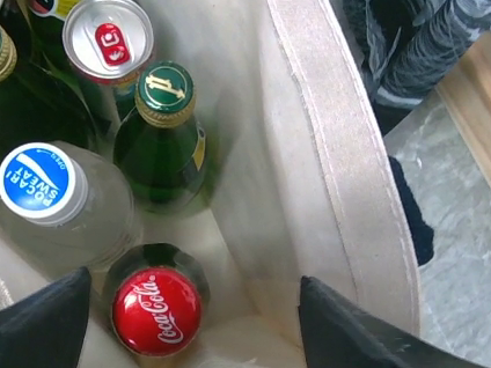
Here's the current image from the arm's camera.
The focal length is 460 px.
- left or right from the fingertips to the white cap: left
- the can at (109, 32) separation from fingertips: 7.0 inches
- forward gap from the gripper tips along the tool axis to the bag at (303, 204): 1.5 inches
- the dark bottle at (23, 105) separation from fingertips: 6.3 inches
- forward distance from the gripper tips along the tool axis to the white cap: 1.6 inches
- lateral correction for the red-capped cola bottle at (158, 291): left by 0.4 inches
